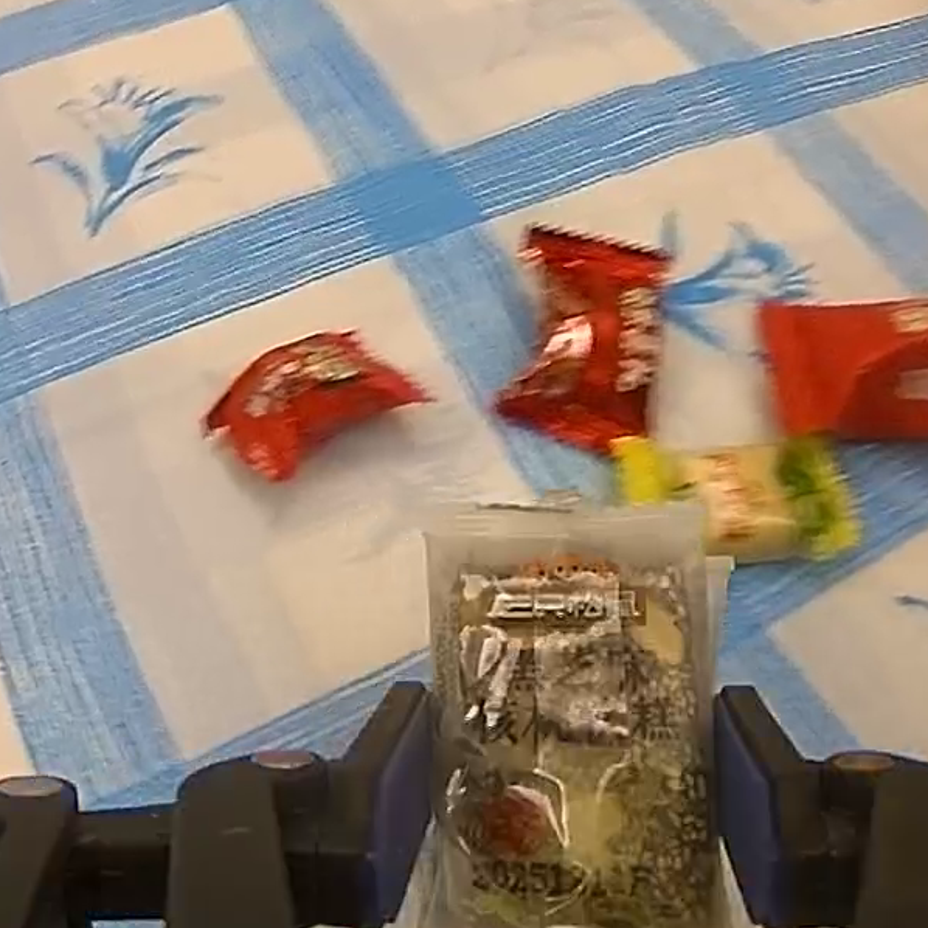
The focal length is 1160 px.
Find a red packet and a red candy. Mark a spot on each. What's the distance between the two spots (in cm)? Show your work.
Red packet: pixel (593, 374), depth ~ 24.2 cm
Red candy: pixel (300, 394), depth ~ 22.7 cm
Offset across the image ~ 5.9 cm
Depth offset = 24.2 - 22.7 = 1.5 cm
Distance = sqrt(offset across the image**2 + depth offset**2) = sqrt(5.9**2 + 1.5**2) = 6.1 cm
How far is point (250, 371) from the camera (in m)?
0.230
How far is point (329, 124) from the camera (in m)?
0.296
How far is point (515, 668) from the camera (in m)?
0.151
